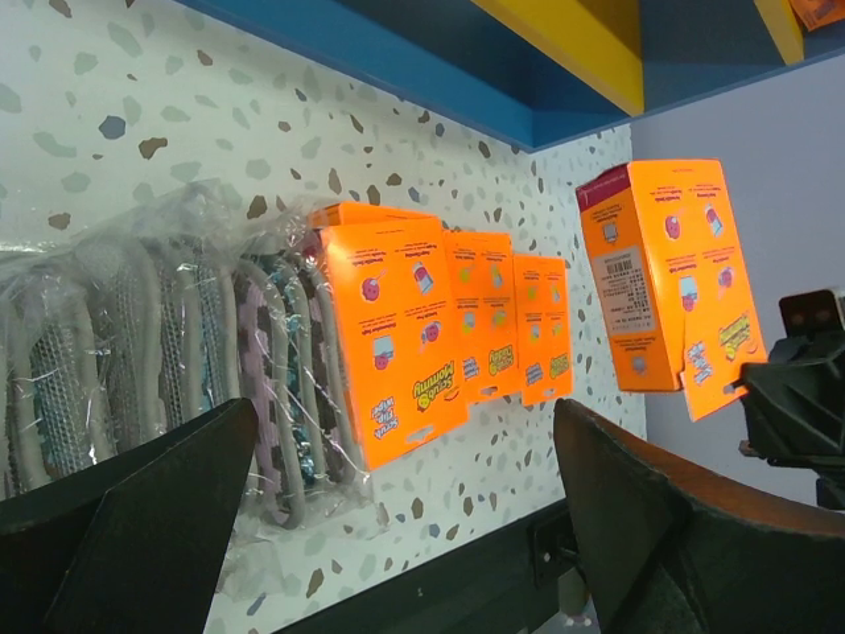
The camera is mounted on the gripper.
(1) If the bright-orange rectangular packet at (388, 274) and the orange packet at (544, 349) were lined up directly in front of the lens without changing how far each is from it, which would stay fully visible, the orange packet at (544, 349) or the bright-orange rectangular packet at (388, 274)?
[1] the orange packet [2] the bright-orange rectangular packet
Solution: 2
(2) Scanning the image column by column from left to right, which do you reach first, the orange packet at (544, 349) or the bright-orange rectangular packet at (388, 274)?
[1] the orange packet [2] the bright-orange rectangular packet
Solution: 2
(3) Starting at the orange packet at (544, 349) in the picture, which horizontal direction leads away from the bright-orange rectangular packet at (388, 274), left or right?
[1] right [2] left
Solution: 1
